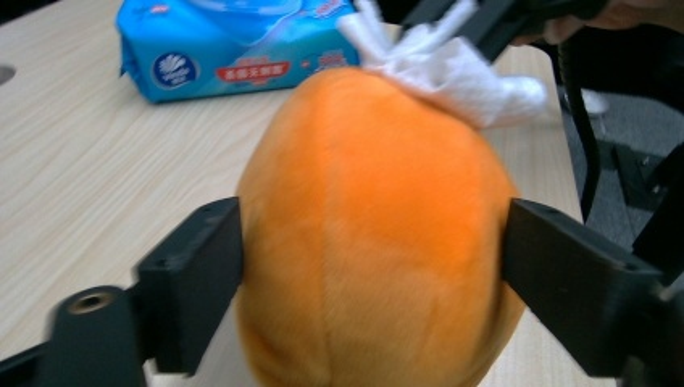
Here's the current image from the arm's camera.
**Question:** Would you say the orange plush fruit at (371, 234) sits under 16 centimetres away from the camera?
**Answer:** yes

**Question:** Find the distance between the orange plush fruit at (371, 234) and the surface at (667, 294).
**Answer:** 5.3 centimetres or so.

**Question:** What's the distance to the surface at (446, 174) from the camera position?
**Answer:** 8.7 centimetres, roughly.

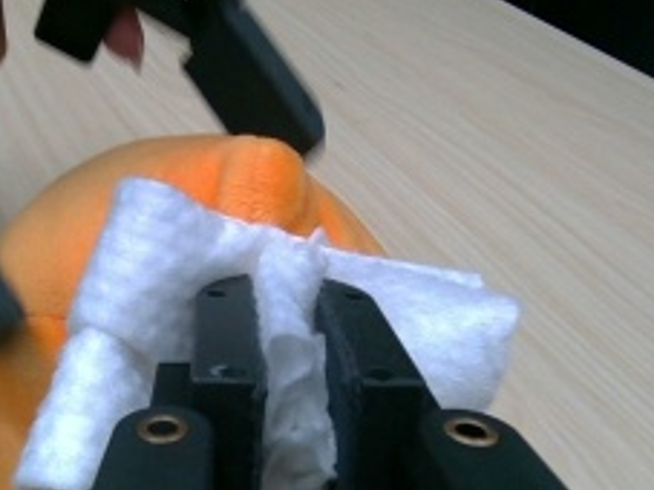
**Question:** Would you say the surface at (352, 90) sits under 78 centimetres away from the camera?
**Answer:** yes

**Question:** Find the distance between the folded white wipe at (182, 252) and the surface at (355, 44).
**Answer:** 42.9 centimetres or so.

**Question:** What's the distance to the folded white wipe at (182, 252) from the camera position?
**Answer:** 9.1 centimetres, roughly.

